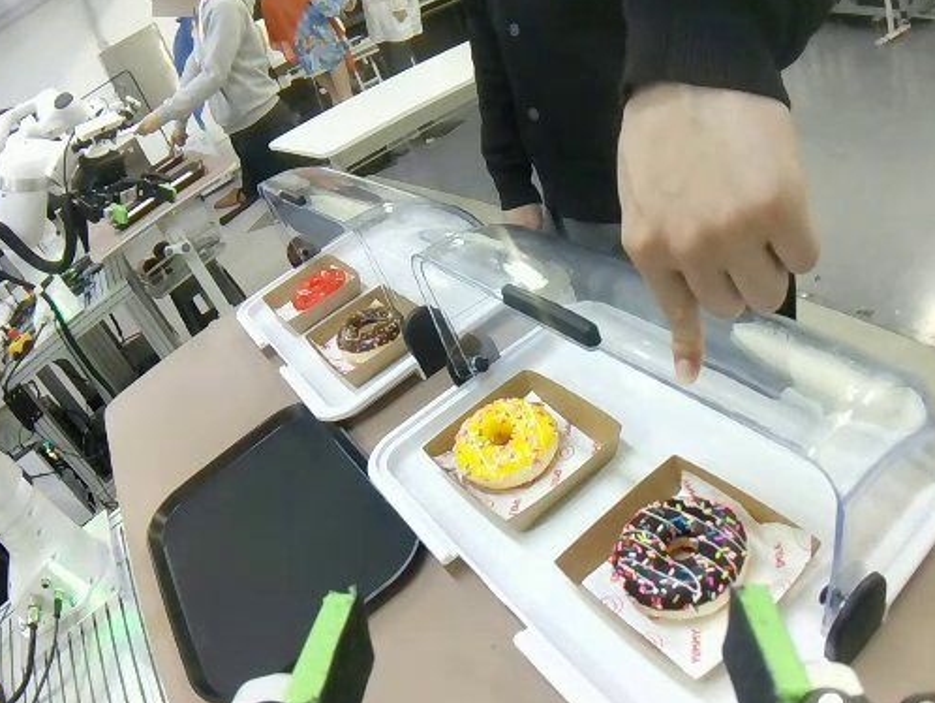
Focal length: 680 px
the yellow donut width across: 90mm
